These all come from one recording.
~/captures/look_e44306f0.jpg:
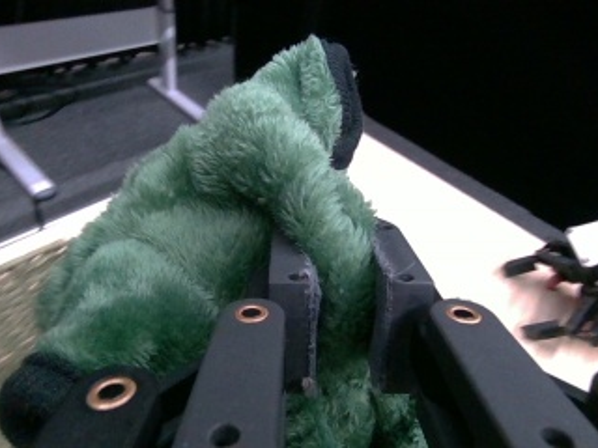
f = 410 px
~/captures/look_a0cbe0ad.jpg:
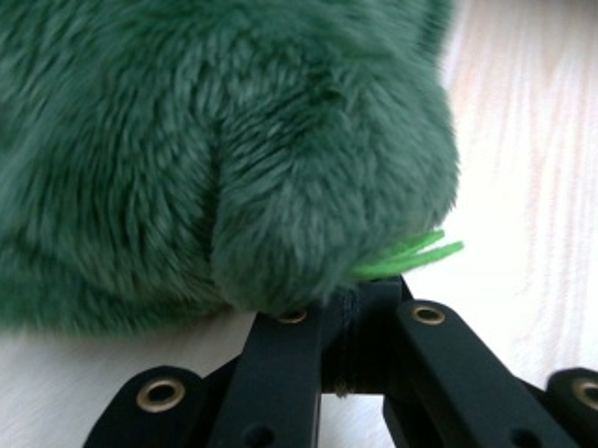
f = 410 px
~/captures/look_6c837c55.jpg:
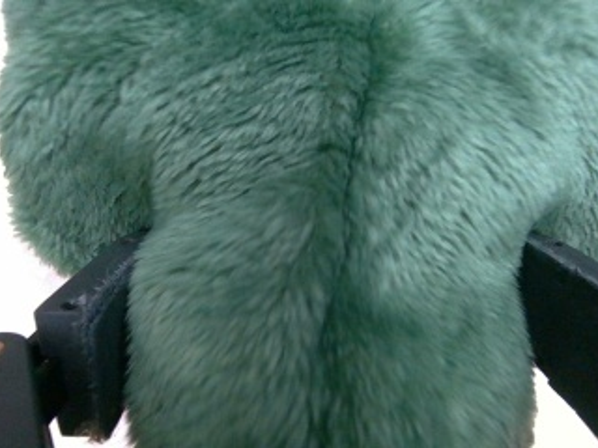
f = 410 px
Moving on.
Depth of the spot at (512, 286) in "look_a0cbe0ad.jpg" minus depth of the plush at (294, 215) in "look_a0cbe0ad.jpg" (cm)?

approx. 5.6 cm

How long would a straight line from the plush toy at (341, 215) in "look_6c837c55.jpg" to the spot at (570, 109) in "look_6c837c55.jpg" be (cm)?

approx. 5.8 cm

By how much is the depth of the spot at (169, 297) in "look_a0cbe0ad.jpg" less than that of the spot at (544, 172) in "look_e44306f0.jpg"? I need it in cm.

93.0 cm

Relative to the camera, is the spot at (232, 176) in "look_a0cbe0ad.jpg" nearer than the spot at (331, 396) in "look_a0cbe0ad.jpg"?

yes

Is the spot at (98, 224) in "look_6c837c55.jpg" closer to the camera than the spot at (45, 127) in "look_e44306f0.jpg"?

yes

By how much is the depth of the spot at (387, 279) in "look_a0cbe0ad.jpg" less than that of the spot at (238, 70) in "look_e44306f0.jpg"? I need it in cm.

169.6 cm

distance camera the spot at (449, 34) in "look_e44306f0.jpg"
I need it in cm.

approx. 102.4 cm

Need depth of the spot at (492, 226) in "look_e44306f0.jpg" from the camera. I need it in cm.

approx. 61.7 cm

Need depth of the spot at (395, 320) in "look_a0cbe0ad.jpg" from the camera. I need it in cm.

approx. 7.3 cm

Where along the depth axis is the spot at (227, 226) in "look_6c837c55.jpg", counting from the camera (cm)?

approx. 7.5 cm

